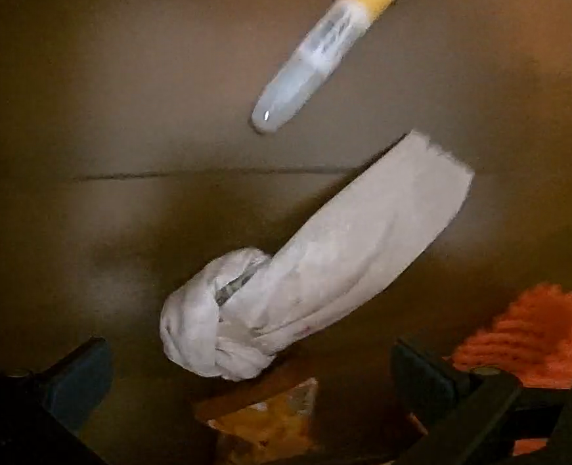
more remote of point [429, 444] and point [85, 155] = point [85, 155]
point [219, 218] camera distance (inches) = 7.2
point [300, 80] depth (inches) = 6.9
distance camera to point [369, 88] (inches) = 7.2
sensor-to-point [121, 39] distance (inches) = 6.5
